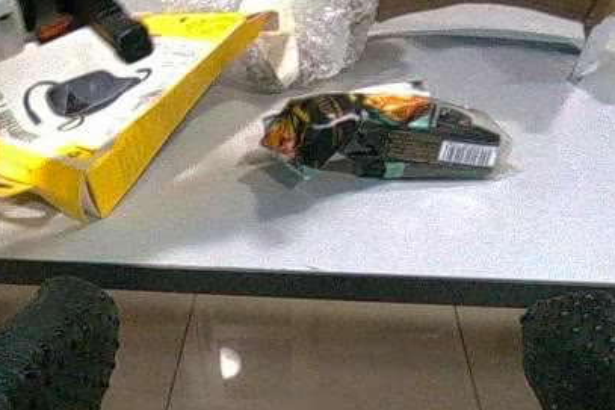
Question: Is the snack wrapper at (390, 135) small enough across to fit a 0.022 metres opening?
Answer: no

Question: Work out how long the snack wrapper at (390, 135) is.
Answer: 0.115 metres

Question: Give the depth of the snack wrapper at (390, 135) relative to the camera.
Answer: 0.283 metres

